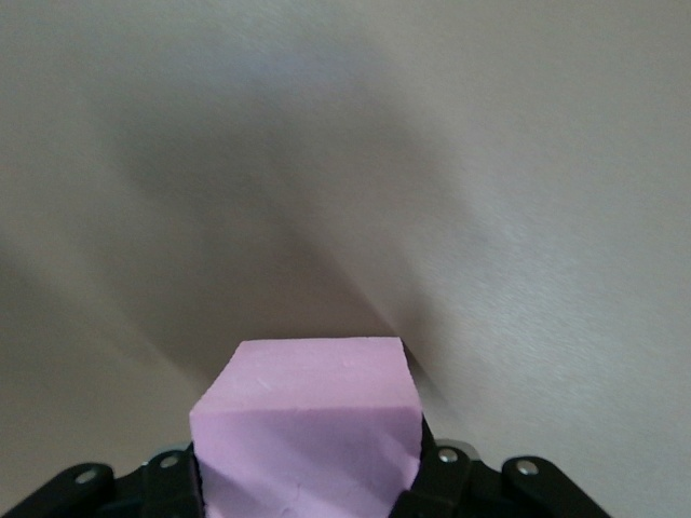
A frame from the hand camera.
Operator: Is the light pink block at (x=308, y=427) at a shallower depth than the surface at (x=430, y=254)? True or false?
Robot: True.
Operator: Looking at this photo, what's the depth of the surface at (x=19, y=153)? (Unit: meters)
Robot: 0.172 meters.
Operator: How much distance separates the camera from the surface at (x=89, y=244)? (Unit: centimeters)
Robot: 17.6 centimeters.
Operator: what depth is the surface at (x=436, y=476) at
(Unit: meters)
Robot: 0.103 meters.
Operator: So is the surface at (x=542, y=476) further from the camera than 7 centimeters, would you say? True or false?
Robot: True.
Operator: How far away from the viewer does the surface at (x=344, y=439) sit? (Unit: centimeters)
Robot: 11.2 centimeters.
